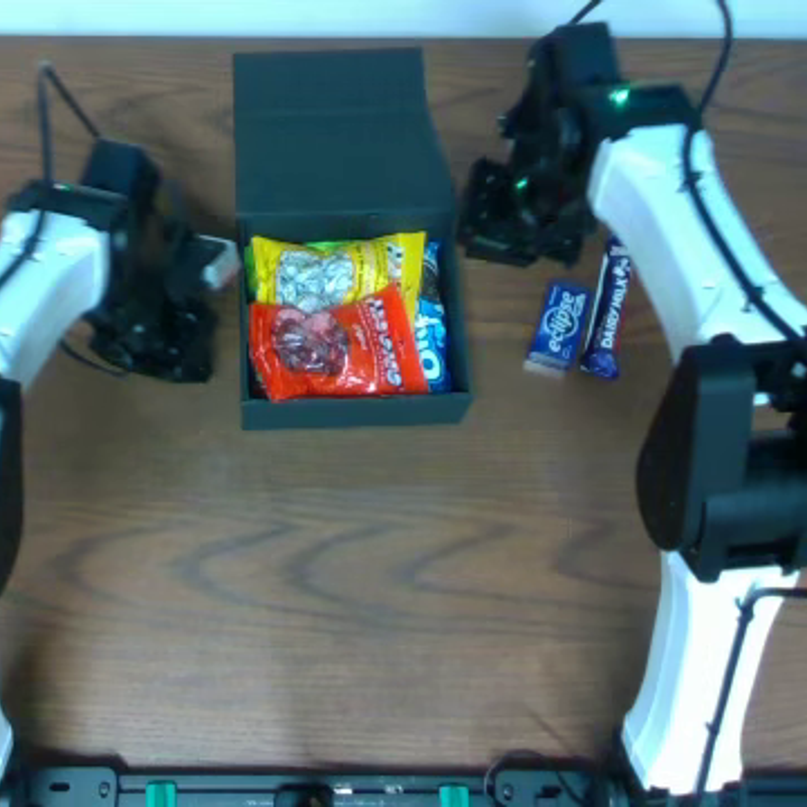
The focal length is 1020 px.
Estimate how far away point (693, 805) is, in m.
0.67
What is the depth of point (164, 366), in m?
0.81
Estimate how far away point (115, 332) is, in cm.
78.6
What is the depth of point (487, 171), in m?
0.82
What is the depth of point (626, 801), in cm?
69.2
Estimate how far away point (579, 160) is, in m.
0.68
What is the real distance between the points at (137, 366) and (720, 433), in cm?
46.6
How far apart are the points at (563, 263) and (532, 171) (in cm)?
9.1
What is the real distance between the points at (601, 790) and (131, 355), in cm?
47.4
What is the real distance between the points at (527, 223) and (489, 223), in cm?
3.5
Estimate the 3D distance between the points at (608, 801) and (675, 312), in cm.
34.5
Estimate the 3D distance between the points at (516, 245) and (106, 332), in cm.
33.0
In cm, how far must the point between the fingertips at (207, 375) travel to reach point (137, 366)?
9.6
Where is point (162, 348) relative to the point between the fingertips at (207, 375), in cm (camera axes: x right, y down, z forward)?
-3.0, -1.9, -9.7
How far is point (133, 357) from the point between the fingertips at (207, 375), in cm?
10.3
